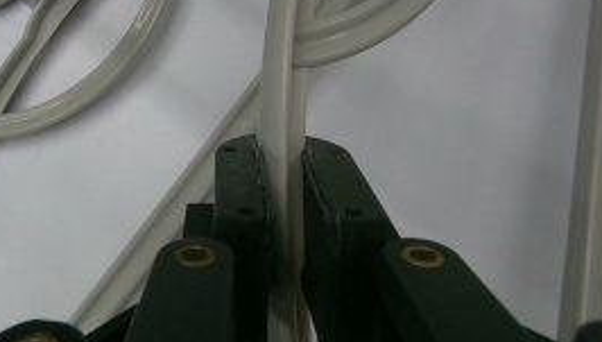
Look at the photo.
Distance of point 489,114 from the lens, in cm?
Approximately 15.9 cm.
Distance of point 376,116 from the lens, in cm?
Approximately 16.3 cm.
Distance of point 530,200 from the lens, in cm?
Approximately 15.2 cm.
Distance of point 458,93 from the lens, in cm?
Approximately 16.2 cm.
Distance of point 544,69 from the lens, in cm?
Approximately 16.0 cm.
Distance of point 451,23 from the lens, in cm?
Approximately 16.7 cm.
